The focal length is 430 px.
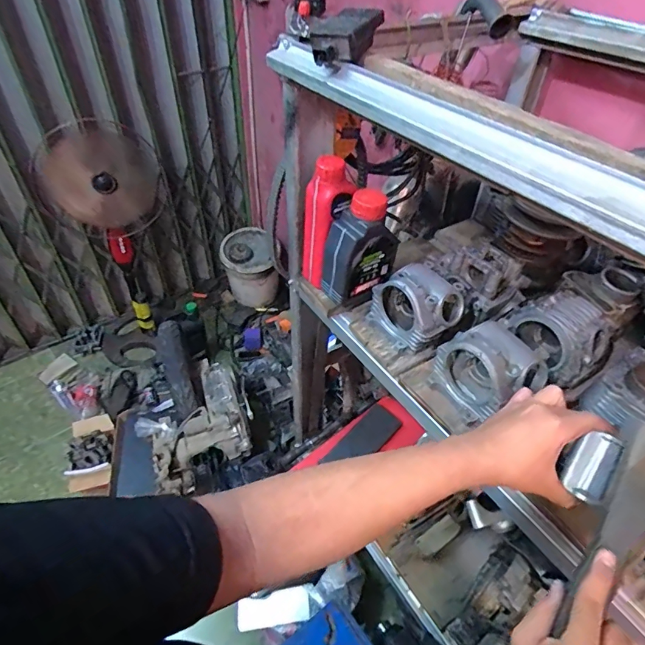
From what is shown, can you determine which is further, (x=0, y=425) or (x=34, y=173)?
(x=0, y=425)

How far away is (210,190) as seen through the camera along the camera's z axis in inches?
81.16

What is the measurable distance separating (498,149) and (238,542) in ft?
1.304

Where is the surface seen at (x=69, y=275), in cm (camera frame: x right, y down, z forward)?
(-115.4, -21.2, 196.9)

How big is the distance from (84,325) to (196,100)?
1.138 meters

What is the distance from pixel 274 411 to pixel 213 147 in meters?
1.168

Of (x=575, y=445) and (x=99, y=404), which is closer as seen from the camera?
(x=575, y=445)

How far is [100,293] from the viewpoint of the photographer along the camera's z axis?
2205 millimetres

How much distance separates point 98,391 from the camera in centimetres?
184.0

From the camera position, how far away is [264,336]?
6.493ft

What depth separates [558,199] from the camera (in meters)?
0.322

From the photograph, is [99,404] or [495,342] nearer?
[495,342]

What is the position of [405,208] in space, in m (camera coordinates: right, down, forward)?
(0.198, -0.272, 1.032)

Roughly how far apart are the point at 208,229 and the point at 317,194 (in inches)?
65.67

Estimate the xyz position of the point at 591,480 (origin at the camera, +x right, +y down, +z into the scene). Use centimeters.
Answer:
(27.4, 16.1, 43.9)

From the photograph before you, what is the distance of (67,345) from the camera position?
1993 millimetres

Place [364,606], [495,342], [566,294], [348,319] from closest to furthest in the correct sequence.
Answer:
1. [495,342]
2. [566,294]
3. [348,319]
4. [364,606]

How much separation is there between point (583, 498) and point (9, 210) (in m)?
1.906

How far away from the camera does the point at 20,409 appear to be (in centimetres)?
174.8

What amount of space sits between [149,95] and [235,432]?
51.45 inches

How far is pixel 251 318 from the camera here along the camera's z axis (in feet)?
6.985

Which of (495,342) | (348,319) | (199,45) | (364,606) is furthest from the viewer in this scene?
(199,45)

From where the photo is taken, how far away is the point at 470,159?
1.242 ft
